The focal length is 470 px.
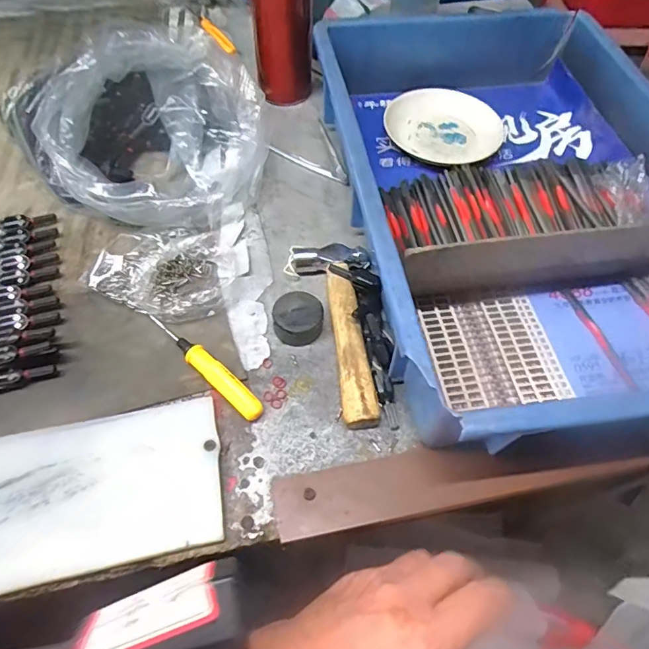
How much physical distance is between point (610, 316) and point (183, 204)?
36.0 cm

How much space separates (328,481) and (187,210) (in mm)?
253

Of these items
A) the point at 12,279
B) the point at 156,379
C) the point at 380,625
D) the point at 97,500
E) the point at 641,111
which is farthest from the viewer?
the point at 641,111

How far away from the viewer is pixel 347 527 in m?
0.29

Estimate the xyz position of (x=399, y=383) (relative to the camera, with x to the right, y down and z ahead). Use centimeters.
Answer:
(5.5, 4.3, 34.8)

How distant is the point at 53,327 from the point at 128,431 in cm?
10.5

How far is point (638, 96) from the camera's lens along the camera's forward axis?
0.44 meters

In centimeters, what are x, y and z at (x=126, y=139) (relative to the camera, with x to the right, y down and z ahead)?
(-19.2, -17.9, 45.7)

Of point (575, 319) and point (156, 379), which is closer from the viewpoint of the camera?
point (156, 379)

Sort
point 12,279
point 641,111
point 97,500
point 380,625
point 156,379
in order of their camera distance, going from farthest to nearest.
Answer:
point 641,111
point 12,279
point 156,379
point 97,500
point 380,625

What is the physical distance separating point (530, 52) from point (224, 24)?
1.200ft

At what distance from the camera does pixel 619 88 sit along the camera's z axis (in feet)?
1.49

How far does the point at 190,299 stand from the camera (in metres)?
0.38

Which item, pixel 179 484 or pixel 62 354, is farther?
pixel 62 354

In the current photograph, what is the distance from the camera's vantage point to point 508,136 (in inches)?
19.92

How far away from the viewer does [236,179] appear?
442 mm

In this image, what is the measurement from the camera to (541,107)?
52.9 centimetres

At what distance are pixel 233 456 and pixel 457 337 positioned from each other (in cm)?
18.9

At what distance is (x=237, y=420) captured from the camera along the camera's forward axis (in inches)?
13.04

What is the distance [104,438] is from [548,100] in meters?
0.56

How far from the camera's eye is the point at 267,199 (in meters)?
0.45

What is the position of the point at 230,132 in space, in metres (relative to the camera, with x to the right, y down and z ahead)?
(-0.090, -0.183, 0.452)
